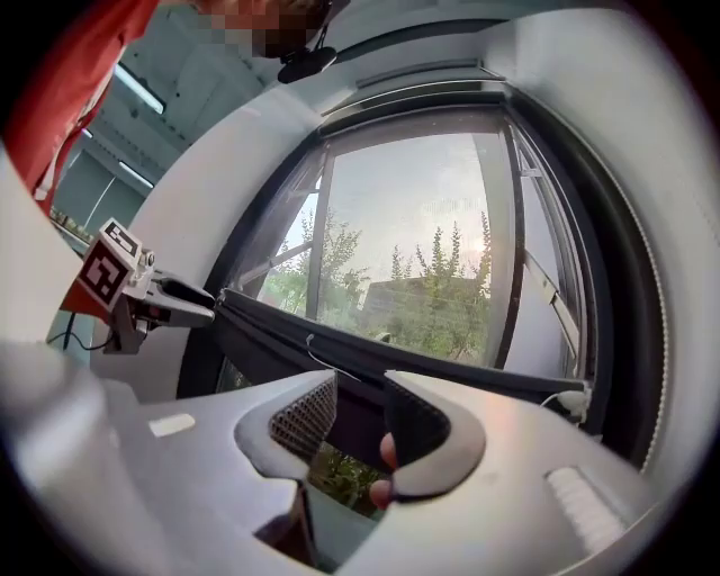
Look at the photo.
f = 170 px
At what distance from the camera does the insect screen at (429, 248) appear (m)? About 0.495 m.
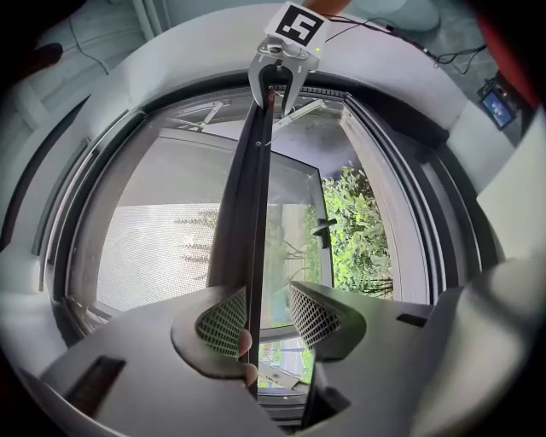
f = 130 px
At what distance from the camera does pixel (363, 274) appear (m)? About 0.398 m.
